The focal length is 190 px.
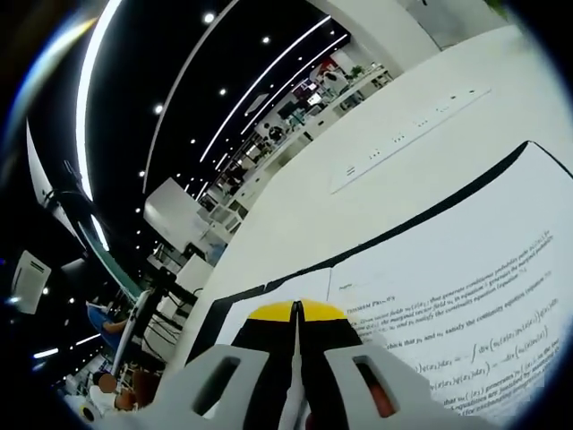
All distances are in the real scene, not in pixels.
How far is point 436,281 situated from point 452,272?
10 mm

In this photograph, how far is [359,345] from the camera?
62 mm

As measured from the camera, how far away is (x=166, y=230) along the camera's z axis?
12.421 ft

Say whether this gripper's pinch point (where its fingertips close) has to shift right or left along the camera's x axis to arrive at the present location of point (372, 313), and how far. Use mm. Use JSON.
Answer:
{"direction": "right", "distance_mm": 42}

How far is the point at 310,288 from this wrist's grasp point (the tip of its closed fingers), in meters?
0.033

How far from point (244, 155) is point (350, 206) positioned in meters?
5.529

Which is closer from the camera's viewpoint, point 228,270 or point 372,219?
point 372,219

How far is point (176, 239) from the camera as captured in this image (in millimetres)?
3808

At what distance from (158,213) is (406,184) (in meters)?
4.703

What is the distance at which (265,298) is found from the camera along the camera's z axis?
20.6cm

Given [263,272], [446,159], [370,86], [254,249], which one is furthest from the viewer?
[370,86]

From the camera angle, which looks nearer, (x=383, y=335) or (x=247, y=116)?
(x=383, y=335)

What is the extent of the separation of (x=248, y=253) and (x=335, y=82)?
4.289 m

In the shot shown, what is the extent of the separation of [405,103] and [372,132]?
0.113 metres

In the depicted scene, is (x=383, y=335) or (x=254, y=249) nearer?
(x=383, y=335)

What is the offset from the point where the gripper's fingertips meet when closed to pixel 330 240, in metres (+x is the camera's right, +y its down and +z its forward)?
(0.035, -0.040, 0.071)

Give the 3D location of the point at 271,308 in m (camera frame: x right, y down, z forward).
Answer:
(-0.012, 0.048, 0.093)

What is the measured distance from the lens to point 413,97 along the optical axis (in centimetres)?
28.3

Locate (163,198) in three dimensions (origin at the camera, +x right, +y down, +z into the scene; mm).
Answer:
(-3159, -513, 3795)

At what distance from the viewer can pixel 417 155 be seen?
0.167 metres

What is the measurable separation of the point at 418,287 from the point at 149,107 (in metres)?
3.488

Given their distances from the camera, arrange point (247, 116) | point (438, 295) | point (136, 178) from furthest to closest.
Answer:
point (247, 116) > point (136, 178) > point (438, 295)

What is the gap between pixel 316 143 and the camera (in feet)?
2.324

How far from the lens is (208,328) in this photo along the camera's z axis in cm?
27.0

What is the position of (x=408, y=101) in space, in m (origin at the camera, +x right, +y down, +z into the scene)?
(0.242, -0.248, 0.286)

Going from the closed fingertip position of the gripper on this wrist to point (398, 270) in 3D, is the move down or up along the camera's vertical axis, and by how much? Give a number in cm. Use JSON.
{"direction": "up", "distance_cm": 3.1}

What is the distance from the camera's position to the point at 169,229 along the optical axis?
3.716 metres
